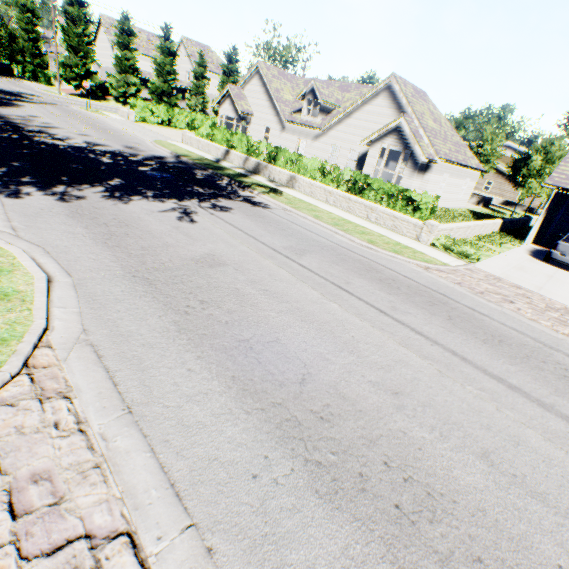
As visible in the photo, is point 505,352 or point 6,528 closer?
point 6,528

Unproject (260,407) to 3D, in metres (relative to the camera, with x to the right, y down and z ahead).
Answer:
(-0.28, 1.48, 3.84)

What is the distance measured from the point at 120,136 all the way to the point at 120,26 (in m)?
34.1

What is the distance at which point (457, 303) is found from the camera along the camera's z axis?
320 inches

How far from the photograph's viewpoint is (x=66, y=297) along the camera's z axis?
16.2 ft

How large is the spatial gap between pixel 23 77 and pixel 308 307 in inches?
3003

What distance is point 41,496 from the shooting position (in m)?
2.57

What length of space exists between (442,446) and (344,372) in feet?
5.00

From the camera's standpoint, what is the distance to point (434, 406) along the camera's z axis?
4.49m

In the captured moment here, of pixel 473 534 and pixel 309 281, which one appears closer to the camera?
pixel 473 534

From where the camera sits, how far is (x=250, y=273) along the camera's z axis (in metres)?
7.10

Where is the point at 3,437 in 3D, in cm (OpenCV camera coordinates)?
(-250, 137, 292)

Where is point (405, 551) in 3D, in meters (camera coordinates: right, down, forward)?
(1.06, 2.34, 2.75)

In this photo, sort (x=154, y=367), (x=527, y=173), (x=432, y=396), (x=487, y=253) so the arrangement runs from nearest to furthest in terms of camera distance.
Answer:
1. (x=154, y=367)
2. (x=432, y=396)
3. (x=487, y=253)
4. (x=527, y=173)

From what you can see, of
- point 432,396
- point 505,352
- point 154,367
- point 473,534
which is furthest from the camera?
point 505,352

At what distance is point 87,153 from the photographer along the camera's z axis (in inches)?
563

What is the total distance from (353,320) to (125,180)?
32.8 ft

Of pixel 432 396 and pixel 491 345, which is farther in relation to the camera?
pixel 491 345

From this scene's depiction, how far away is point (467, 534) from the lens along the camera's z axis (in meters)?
2.99

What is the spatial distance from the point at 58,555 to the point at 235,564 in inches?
49.1

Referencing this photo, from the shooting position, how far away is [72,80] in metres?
42.6

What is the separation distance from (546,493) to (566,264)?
49.6ft

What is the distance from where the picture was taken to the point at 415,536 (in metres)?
2.88
